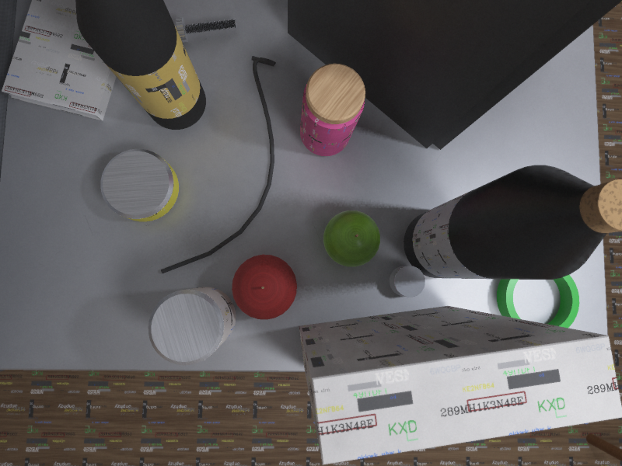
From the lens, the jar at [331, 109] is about 43.4 cm away.
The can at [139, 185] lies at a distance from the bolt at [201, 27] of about 21.9 cm.
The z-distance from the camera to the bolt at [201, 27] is 55.2 cm.
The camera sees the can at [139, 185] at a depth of 51.0 cm.
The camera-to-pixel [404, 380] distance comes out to 26.5 cm.
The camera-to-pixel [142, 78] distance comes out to 41.0 cm.
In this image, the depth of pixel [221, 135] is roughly 55.7 cm.
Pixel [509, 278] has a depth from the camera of 36.1 cm.
